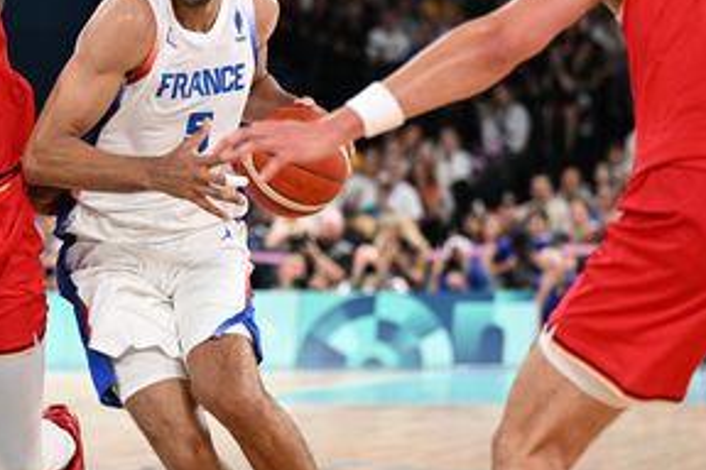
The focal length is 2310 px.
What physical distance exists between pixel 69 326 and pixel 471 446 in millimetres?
7515

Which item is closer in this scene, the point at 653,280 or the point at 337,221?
the point at 653,280

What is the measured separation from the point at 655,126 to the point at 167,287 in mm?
2110

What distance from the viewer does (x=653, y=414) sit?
14.3 m

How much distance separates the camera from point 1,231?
21.0 ft

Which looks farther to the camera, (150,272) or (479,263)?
(479,263)

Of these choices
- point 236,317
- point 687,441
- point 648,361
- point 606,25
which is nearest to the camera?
point 648,361

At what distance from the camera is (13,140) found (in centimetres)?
649

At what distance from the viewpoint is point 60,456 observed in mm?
6798

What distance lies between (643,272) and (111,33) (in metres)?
2.15

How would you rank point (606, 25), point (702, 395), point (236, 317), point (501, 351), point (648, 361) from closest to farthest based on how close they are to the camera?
point (648, 361), point (236, 317), point (702, 395), point (501, 351), point (606, 25)

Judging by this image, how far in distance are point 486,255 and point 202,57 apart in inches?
530

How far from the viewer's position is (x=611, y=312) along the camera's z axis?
457cm

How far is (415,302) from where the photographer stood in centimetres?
1890

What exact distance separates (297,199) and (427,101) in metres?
1.78

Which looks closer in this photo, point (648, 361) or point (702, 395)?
point (648, 361)

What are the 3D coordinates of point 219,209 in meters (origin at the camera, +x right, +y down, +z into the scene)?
(-0.34, -0.07, 5.85)

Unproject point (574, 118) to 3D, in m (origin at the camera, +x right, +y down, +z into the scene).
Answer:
(2.13, -1.12, 22.34)

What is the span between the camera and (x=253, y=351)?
628 cm

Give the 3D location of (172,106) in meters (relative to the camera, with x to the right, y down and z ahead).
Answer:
(-0.50, -0.36, 6.42)

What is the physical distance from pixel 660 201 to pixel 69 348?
15.1 meters

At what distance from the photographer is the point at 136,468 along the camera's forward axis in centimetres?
1121

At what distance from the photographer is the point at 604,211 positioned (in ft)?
64.7
